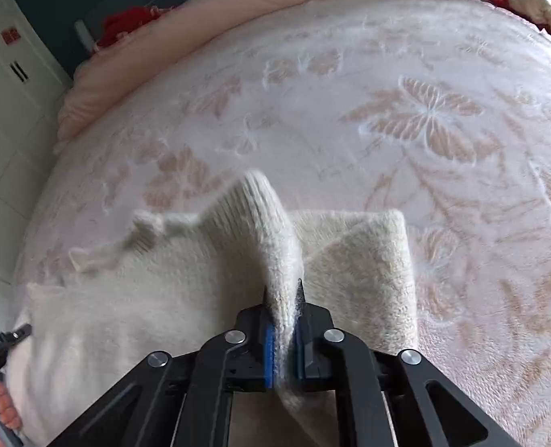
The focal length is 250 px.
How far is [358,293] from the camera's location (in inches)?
4.88

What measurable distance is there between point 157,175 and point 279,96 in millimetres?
192

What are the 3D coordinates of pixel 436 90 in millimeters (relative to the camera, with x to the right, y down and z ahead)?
(186, -158, 213)

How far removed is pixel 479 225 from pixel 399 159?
3.39 inches

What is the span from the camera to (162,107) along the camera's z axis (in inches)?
17.25

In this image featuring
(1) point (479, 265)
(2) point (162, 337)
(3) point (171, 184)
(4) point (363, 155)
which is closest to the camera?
(1) point (479, 265)

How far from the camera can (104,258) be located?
23.7cm

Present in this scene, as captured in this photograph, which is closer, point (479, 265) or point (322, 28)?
point (479, 265)

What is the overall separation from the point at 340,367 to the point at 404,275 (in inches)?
2.93

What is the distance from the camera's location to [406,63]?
255mm

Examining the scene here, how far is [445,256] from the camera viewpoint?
0.134m

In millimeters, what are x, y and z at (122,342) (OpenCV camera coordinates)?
(-135, 103, 167)

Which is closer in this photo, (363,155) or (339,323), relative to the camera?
(339,323)

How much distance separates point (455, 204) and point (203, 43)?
85.9cm

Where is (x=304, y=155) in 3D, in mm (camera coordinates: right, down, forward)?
(27, -63, 222)

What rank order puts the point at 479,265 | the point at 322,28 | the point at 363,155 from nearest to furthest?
the point at 479,265, the point at 363,155, the point at 322,28

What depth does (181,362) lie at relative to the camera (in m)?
0.072

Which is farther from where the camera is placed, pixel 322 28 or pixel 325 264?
pixel 322 28

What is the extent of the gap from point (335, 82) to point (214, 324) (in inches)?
11.77

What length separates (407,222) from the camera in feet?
0.511

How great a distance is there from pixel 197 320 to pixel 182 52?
0.846 metres

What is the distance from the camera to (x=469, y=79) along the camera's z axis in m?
0.205

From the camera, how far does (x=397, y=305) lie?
4.37 inches
